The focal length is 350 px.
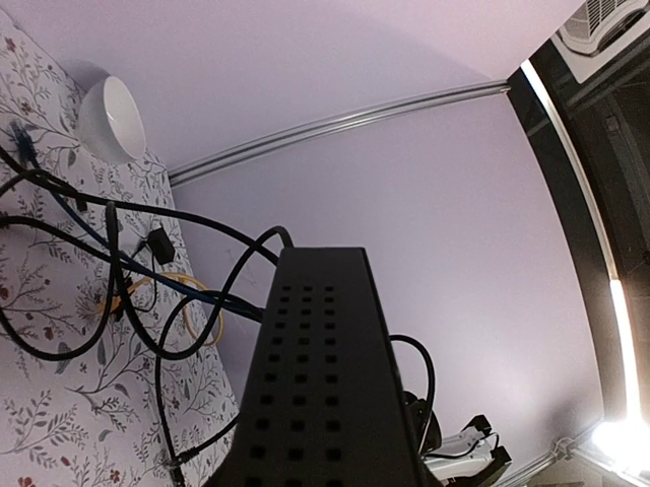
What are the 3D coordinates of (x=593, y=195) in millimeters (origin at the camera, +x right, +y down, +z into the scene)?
(1637, -261, 1631)

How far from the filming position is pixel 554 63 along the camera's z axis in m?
1.768

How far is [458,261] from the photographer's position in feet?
2.590

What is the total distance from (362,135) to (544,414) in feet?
2.965

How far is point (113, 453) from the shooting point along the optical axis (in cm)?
23.3

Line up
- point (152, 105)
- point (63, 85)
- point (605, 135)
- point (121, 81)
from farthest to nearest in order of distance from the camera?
point (605, 135), point (152, 105), point (121, 81), point (63, 85)

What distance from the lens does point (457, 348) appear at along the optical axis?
0.757m

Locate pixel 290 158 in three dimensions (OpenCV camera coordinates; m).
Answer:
(-0.073, -0.188, 0.799)

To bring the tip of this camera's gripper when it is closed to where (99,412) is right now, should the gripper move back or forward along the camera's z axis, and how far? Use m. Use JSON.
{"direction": "forward", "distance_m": 0.149}

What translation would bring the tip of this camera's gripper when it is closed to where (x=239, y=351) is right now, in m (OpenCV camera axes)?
(-0.179, 0.193, 0.614)

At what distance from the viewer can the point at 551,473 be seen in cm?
66.8

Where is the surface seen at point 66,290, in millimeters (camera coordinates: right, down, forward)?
(-241, 49, 263)

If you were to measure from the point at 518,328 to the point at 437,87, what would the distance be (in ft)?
2.127

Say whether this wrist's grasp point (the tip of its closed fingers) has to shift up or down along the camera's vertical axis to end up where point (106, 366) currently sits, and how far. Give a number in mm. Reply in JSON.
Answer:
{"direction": "down", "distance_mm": 77}

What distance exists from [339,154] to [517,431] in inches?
34.09

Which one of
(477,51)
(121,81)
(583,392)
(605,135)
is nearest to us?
(121,81)

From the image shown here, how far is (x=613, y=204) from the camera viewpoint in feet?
6.054

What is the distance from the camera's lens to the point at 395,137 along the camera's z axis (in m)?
0.823

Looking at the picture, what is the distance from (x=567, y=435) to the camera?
71.6cm

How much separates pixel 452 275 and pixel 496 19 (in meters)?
0.580

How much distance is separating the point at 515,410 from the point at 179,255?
0.898 meters

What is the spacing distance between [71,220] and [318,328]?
354 millimetres

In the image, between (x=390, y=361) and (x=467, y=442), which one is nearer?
(x=390, y=361)

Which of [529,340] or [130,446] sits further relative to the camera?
[529,340]

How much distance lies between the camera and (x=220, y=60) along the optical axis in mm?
460

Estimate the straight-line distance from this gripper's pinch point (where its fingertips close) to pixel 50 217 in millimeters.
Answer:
323

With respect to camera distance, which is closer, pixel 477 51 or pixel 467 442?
pixel 467 442
